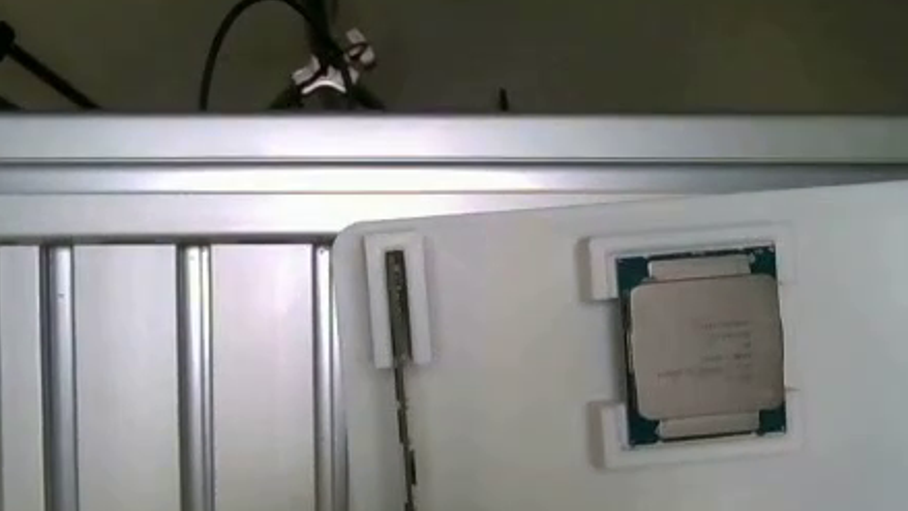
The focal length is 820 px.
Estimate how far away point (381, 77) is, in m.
1.081
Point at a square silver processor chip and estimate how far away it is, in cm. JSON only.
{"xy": [706, 334], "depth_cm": 22.2}
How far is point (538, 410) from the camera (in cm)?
23.4
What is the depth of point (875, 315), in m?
0.238
